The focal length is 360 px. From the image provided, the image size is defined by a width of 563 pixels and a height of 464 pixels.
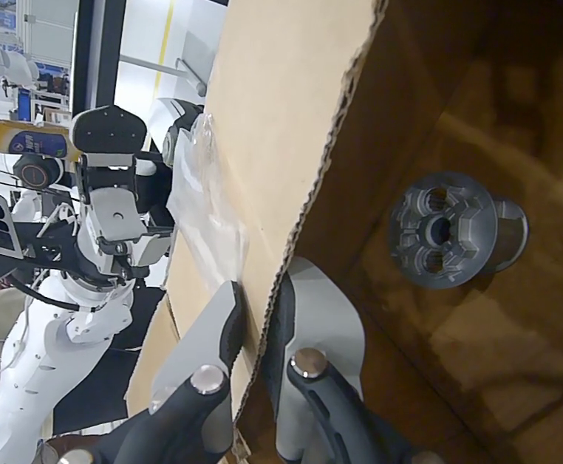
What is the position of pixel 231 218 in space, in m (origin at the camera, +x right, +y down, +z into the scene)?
(-0.021, -0.003, 0.139)

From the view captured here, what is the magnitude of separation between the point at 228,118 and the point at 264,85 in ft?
0.099

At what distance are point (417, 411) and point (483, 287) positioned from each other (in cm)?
8.4

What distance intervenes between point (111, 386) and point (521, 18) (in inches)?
35.52

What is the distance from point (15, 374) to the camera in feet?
1.267

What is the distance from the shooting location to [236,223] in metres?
0.136

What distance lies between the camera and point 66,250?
33.6 cm

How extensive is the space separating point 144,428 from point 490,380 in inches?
7.80

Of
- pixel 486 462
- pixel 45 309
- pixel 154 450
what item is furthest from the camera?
pixel 45 309

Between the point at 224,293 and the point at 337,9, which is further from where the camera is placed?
the point at 224,293

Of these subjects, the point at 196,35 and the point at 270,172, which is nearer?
the point at 270,172

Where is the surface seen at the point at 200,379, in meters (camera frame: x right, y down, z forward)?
(-0.020, 0.036, 0.081)

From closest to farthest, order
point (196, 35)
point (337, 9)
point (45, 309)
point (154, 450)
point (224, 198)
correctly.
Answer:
point (154, 450) → point (337, 9) → point (224, 198) → point (45, 309) → point (196, 35)

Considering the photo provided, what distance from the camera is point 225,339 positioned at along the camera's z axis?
0.100m

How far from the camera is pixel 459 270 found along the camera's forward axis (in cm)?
18.6

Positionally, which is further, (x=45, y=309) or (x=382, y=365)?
(x=45, y=309)

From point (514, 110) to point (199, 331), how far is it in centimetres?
20.4

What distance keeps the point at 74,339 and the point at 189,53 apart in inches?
73.12

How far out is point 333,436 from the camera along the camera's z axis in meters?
0.069

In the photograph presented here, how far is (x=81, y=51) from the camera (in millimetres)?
723

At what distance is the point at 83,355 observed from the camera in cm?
41.1

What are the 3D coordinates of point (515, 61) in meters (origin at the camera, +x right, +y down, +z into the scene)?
(0.126, -0.091, 0.199)

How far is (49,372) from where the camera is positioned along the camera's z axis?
387 mm
